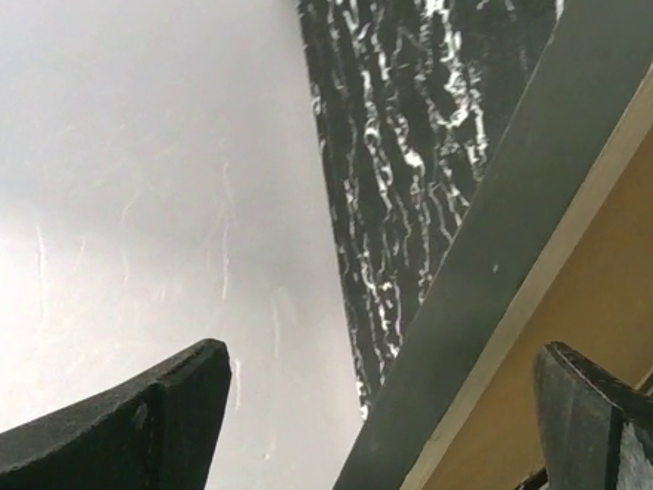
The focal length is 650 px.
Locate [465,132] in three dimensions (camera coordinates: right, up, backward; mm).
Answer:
(131, 105, -599)

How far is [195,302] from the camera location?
2.475 feet

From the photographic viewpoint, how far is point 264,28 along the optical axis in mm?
847

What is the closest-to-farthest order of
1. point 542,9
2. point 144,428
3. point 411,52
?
point 144,428 < point 542,9 < point 411,52

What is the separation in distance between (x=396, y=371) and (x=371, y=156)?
1.902 ft

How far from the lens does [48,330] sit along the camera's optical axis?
678mm

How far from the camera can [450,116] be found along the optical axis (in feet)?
2.010

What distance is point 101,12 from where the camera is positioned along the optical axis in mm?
750

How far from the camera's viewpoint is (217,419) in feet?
0.476

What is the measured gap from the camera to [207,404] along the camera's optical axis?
137 millimetres

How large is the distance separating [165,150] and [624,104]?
698mm

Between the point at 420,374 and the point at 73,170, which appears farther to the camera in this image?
the point at 73,170

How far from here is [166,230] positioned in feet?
2.461

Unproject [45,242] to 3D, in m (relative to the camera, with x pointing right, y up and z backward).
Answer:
(-0.280, 0.001, -0.689)

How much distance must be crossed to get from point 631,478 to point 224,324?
0.707m

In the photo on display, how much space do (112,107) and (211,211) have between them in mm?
152

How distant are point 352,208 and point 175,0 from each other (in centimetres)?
31.7

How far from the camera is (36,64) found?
70.9 centimetres

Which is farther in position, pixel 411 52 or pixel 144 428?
pixel 411 52

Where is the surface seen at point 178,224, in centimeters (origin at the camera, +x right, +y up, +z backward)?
(-16.4, 2.1, -75.7)

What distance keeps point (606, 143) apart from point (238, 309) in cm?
68.9

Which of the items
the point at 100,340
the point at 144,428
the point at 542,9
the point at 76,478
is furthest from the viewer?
the point at 100,340

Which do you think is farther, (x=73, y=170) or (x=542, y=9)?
(x=73, y=170)
